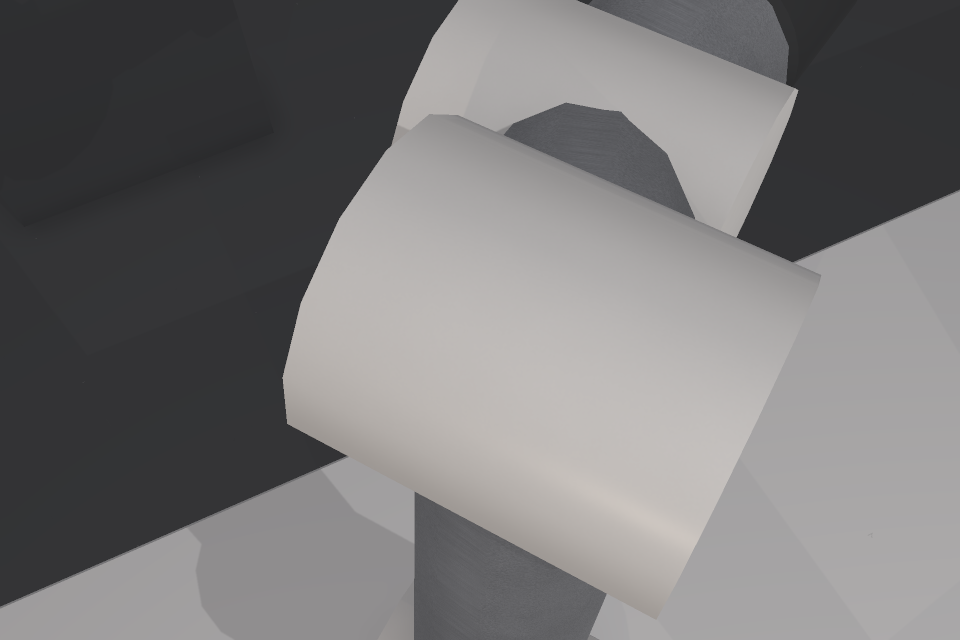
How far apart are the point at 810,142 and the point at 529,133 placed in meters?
1.444

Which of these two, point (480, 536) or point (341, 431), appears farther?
point (480, 536)

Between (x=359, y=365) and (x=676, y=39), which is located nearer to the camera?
(x=359, y=365)

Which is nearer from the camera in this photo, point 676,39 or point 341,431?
point 341,431

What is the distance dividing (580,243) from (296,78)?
155.4 cm

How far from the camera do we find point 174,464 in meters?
1.455

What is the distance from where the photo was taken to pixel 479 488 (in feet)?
0.821

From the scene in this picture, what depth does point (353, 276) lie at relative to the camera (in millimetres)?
247

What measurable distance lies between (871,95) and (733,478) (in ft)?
3.742

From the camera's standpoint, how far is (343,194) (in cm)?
163.2

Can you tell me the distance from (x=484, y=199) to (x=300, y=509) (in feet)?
1.692

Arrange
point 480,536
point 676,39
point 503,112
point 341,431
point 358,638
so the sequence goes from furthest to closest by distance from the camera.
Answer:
point 358,638 > point 676,39 > point 503,112 > point 480,536 > point 341,431

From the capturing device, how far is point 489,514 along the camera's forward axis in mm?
257

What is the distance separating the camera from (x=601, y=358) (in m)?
0.234

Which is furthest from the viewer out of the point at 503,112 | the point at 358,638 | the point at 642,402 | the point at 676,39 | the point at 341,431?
the point at 358,638

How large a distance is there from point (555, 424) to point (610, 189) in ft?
0.210

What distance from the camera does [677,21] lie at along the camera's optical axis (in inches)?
13.72

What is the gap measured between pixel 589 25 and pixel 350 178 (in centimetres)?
133.5

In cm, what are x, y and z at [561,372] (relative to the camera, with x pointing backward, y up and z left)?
(-23.5, -1.1, -1.7)

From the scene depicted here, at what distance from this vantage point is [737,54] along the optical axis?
353 mm

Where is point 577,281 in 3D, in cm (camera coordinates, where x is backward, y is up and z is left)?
(-24.0, 0.8, -2.1)

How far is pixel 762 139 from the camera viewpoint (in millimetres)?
310

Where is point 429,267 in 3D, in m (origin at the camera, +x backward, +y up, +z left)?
(-0.243, 0.011, 0.011)
